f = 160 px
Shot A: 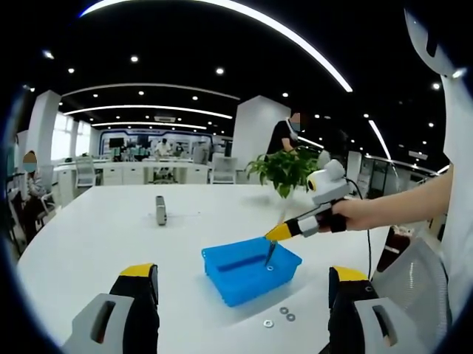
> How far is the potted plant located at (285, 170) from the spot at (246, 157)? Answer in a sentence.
A straight line from the potted plant located at (285, 170) to the spot at (246, 157) would be 276.2 cm long.
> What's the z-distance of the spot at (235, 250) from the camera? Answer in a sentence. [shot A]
The distance from the camera to the spot at (235, 250) comes out to 31.7 cm.
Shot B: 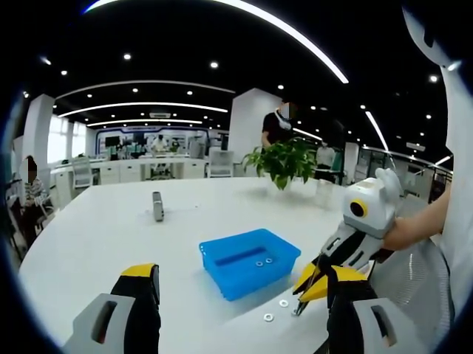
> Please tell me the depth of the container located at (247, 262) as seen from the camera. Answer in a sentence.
The estimated depth of the container located at (247, 262) from the camera is 31.0 cm.
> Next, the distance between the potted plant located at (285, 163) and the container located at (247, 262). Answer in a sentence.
The direct distance between the potted plant located at (285, 163) and the container located at (247, 262) works out to 49.5 cm.
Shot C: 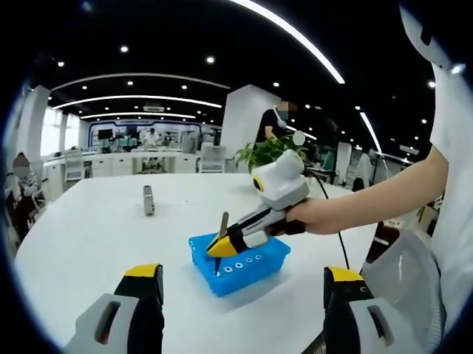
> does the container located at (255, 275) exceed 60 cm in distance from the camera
No.
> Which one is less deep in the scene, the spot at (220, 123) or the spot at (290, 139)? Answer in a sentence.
Between the spot at (290, 139) and the spot at (220, 123), the nearer to the camera turns out to be the spot at (290, 139).
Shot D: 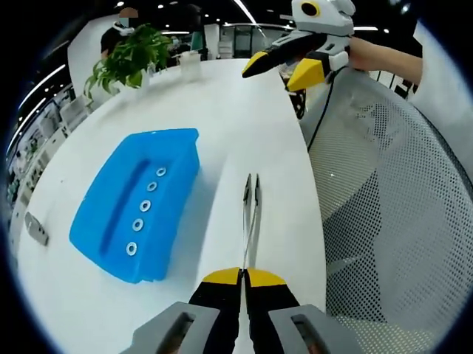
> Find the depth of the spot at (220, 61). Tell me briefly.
The spot at (220, 61) is at a depth of 95.0 cm.
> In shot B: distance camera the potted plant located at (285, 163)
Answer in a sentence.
The potted plant located at (285, 163) lies at roughly 68.0 cm from the camera.
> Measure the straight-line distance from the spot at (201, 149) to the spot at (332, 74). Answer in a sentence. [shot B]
The direct distance between the spot at (201, 149) and the spot at (332, 74) works out to 317.6 cm.
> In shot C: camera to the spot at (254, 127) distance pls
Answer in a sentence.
Along the camera's viewing axis, the spot at (254, 127) is 309.9 cm out.
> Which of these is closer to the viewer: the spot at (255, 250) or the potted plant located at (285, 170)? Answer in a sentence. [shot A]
Of the spot at (255, 250) and the potted plant located at (285, 170), the lower depth value goes to the spot at (255, 250).
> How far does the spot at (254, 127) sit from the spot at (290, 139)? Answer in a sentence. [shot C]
As the crow flies, the spot at (290, 139) to the spot at (254, 127) is 259.5 cm.
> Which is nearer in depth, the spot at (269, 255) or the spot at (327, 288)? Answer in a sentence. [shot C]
For the spot at (269, 255) versus the spot at (327, 288), closer to the camera is the spot at (327, 288).
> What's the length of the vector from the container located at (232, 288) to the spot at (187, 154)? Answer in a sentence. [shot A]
distance from the container located at (232, 288) to the spot at (187, 154) is roughly 538.0 cm
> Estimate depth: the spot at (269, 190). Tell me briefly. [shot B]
The depth of the spot at (269, 190) is 96.9 cm.
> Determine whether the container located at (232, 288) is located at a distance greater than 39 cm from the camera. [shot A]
No.
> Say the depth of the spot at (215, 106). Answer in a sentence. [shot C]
Seen from the camera, the spot at (215, 106) lies at a depth of 465.8 cm.
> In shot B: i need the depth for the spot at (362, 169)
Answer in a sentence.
From the lens, the spot at (362, 169) is about 428.2 cm away.
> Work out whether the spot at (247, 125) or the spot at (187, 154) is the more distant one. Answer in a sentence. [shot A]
Of the two, the spot at (247, 125) and the spot at (187, 154), the farther is the spot at (187, 154).
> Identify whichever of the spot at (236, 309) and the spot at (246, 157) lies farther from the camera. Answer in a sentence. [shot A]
Out of the spot at (236, 309) and the spot at (246, 157), the one further from the camera is the spot at (246, 157).
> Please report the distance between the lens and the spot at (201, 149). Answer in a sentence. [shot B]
The range from the camera to the spot at (201, 149) is 335.7 cm.
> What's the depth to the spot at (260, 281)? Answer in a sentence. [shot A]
The distance between the lens and the spot at (260, 281) is 21.8 cm.
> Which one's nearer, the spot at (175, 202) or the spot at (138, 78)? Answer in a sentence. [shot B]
Between the spot at (175, 202) and the spot at (138, 78), the one that comes first in depth is the spot at (175, 202).
